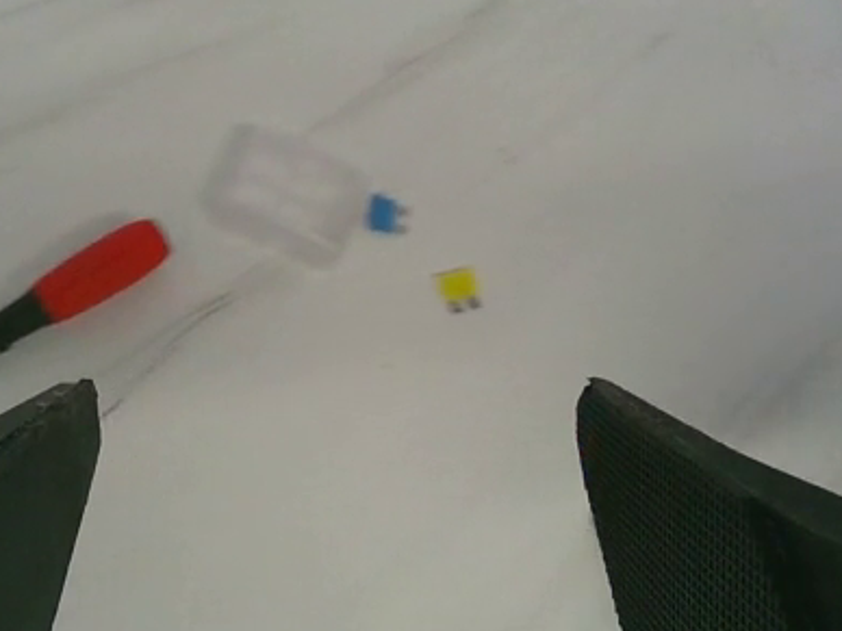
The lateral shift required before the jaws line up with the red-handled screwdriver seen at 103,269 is 9 cm left.
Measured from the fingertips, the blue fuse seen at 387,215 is 27 cm away.
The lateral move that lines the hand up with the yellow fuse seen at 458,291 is 6 cm right.
